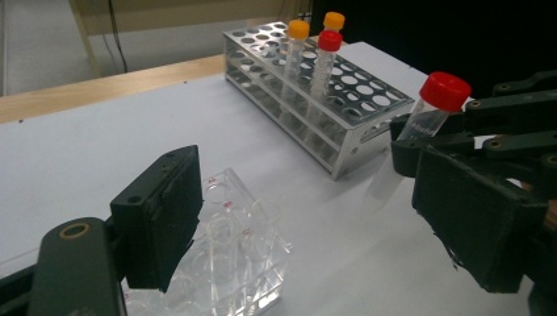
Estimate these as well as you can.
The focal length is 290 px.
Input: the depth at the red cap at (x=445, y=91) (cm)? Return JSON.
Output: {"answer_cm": 13.3}
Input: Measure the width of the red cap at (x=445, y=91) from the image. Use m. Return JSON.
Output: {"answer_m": 0.019}
